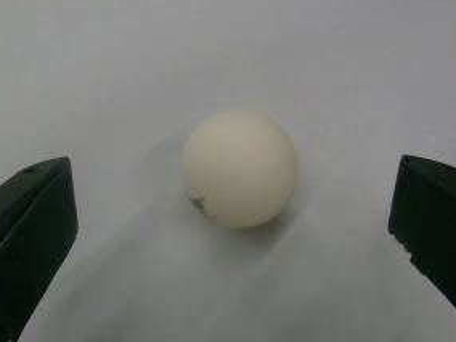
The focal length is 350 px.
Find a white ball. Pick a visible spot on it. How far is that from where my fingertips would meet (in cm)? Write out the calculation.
Where the fingertips would meet: pixel (229, 169), depth ≈ 11.2 cm
White ball: pixel (238, 156), depth ≈ 10.4 cm
Ahead = object depth - fingertip depth = 10.4 - 11.2 = -0.8 cm
Right of the fingertips ≈ 0.2 cm
Down from the fingertips ≈ -0.4 cm
Distance = sqrt(ahead^2 + right^2 + down^2) = sqrt((-0.8)^2 + 0.2^2 + (-0.4)^2) = 0.9 cm
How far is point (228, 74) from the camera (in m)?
0.180
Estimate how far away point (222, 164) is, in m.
0.105
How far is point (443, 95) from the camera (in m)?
0.186
